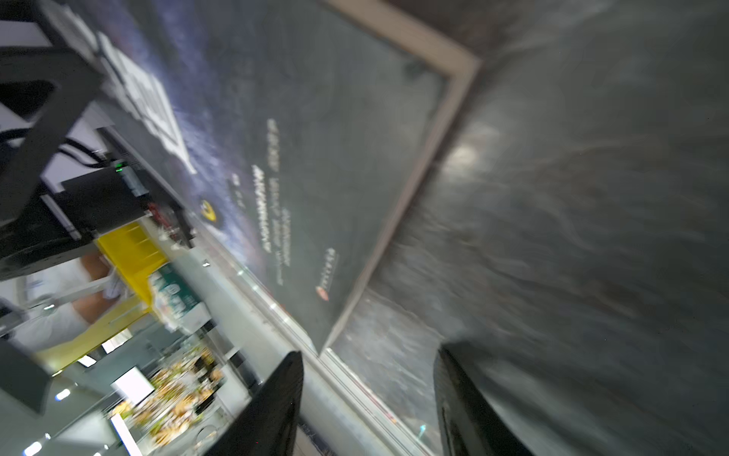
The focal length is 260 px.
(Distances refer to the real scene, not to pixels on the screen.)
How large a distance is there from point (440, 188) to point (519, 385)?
61 millimetres

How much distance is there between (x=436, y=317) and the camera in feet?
0.277

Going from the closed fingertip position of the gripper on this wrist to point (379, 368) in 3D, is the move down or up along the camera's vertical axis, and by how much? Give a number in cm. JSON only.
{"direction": "down", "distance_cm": 2.3}

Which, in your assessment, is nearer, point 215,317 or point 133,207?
point 133,207

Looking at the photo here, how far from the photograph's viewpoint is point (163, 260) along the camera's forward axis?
0.613m

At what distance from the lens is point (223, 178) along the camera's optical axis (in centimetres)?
10.6

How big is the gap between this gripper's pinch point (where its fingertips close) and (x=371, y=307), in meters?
0.022

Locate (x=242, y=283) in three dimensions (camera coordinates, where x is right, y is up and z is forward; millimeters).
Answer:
(-122, -58, 249)

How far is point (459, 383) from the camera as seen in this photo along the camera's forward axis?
0.073 metres

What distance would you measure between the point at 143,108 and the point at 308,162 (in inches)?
4.57

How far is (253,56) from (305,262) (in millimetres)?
65

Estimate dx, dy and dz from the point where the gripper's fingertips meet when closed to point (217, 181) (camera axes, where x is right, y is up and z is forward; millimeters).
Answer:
(-65, 66, 18)

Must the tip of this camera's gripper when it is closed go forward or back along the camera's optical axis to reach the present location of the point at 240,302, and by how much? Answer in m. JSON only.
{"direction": "forward", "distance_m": 0.202}

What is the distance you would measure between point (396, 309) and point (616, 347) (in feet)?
0.199

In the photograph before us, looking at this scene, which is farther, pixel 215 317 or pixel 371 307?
pixel 215 317

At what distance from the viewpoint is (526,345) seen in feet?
0.219

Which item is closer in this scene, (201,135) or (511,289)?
(511,289)

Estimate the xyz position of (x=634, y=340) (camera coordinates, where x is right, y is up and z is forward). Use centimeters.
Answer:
(5.2, -2.2, 5.0)

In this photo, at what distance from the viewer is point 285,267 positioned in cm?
11.5

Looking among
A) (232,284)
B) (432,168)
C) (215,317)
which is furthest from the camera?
(215,317)

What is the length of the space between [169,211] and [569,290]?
341mm

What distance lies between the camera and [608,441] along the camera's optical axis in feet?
0.213

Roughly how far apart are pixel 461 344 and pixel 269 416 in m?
0.061

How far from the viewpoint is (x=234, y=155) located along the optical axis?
8.6 centimetres

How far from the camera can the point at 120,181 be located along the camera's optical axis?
0.916 feet

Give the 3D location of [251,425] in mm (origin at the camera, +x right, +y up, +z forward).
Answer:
(-29, -49, 65)

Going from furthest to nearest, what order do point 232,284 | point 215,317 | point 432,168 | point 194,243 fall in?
point 215,317, point 194,243, point 232,284, point 432,168
